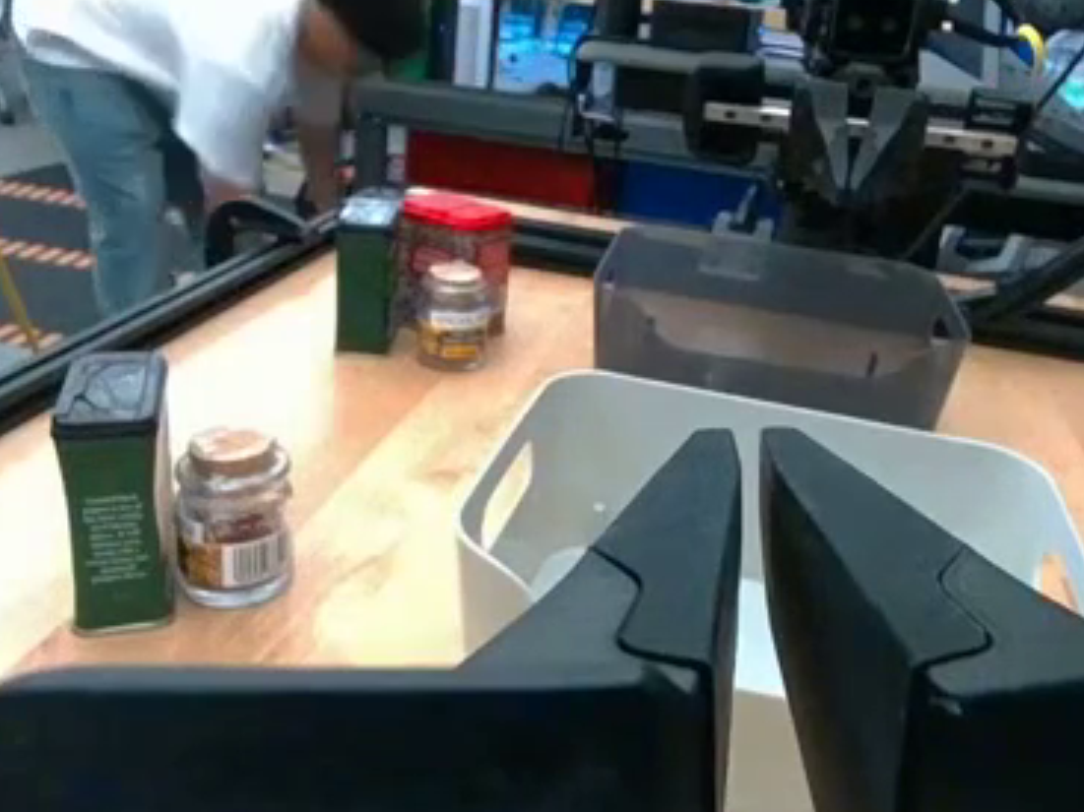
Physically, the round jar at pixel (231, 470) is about 6.6 cm in length.
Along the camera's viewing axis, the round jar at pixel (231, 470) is 33.6 cm out.
